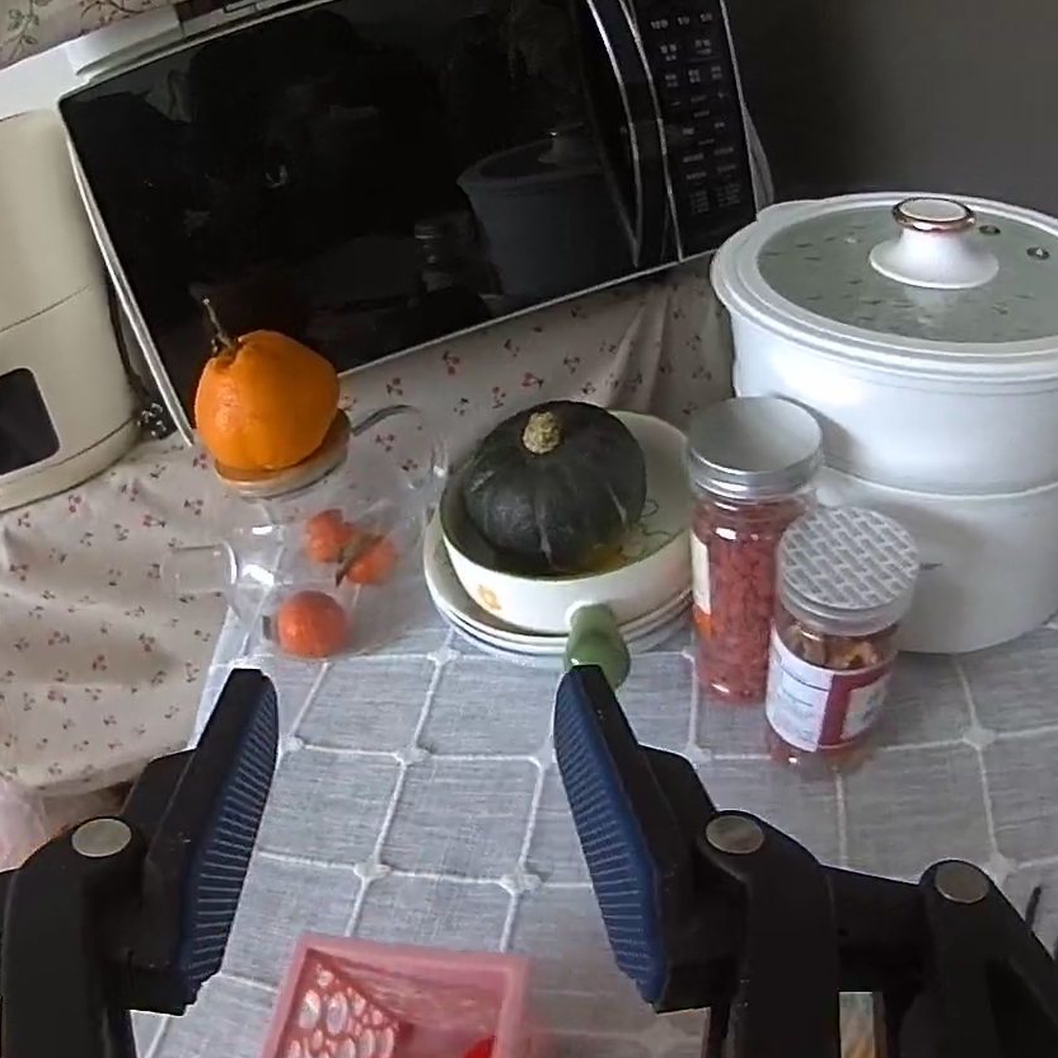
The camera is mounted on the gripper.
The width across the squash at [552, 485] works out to 9.3 centimeters.
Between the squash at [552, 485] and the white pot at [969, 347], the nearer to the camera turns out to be the white pot.
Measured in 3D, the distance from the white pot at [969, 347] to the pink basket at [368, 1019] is 33.9 centimeters.
